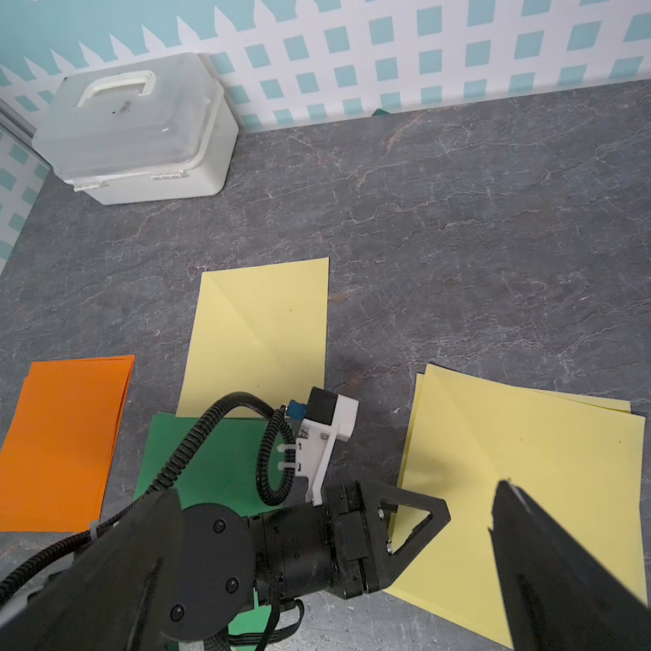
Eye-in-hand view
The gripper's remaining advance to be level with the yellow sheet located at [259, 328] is 14 inches.
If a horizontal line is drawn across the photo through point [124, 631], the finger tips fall above it.
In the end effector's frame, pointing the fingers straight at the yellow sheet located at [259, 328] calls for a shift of 4 inches to the left and 5 inches down.
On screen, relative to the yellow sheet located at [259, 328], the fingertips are lower.
